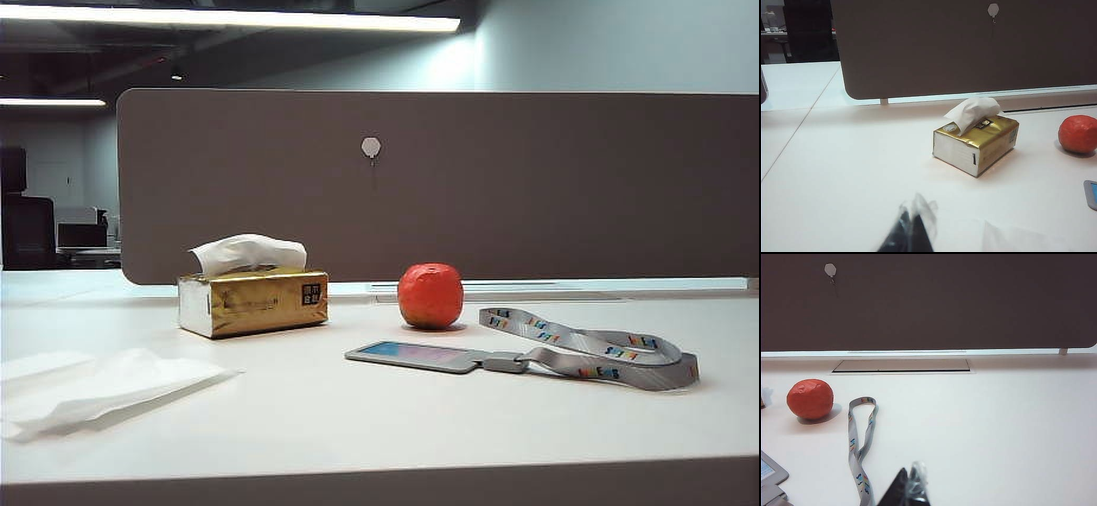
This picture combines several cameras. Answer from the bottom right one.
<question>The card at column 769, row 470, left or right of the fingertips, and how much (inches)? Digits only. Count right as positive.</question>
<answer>-8.3</answer>
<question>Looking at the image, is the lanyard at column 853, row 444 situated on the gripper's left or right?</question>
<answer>left</answer>
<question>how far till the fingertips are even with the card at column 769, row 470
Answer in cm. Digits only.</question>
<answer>14.0</answer>
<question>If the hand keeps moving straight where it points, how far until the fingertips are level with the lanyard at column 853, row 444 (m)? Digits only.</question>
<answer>0.192</answer>
